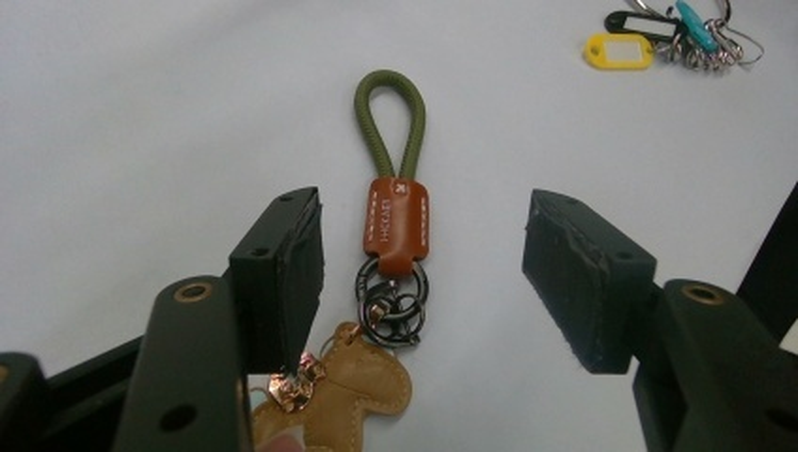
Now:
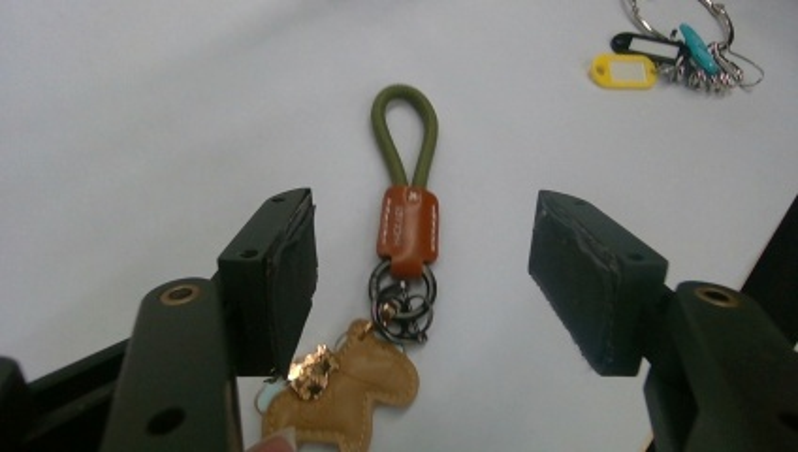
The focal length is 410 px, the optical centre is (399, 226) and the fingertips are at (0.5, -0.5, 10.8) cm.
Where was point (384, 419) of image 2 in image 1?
[376, 429]
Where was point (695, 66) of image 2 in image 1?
[693, 44]
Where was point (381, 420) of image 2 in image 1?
[372, 431]
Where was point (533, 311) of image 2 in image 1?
[527, 309]
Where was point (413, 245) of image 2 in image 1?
[402, 241]
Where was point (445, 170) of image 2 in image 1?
[434, 160]
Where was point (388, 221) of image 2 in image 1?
[375, 215]
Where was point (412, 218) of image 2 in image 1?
[401, 211]
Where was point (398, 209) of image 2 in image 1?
[384, 203]
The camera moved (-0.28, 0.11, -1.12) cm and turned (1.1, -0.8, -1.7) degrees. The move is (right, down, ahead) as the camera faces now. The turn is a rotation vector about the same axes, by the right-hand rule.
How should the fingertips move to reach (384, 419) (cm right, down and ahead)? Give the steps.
In image 1: (376, 429)
Lens distortion: small
Corrected for the turn = (376, 429) rotated by (-1.1, 0.8, 1.7) degrees = (375, 438)
Disparity in y = 438 - 419 = 19 px
Pixels from centre = 438 - 226 = 212 px
Depth = (focal length × move down - pixels from centre × move ahead) / disparity = (410 × 0.11 - 212 × (-1.12)) / 19 = (45.1 - (-237.44)) / 19 = 282.54 / 19 = 14.9 cm
Right of the camera = (x - centre x) × depth / focal length = (384 - 399) × 14.9 / 410 = -0.5 cm
Down from the camera = (y - centre y) × depth / focal length = (419 - 226) × 14.9 / 410 = 7.0 cm
From the fingertips = (right, down, depth) - fingertips = (-0.5, 7.0, 14.9) - (0.5, -0.5, 10.8) = (-1.0, 7.5, 4.1) cm
Between the fingers? no
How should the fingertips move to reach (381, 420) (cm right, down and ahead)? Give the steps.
In image 1: (372, 431)
Lens distortion: small
Corrected for the turn = (372, 431) rotated by (-1.1, 0.8, 1.7) degrees = (371, 440)
Disparity in y = 440 - 420 = 20 px
Pixels from centre = 440 - 226 = 214 px
Depth = (focal length × move down - pixels from centre × move ahead) / disparity = (410 × 0.11 - 214 × (-1.12)) / 20 = (45.1 - (-239.68)) / 20 = 284.78 / 20 = 14.2 cm
Right of the camera = (x - centre x) × depth / focal length = (381 - 399) × 14.2 / 410 = -0.6 cm
Down from the camera = (y - centre y) × depth / focal length = (420 - 226) × 14.2 / 410 = 6.7 cm
From the fingertips = (right, down, depth) - fingertips = (-0.6, 6.7, 14.2) - (0.5, -0.5, 10.8) = (-1.1, 7.2, 3.4) cm
Between the fingers? no
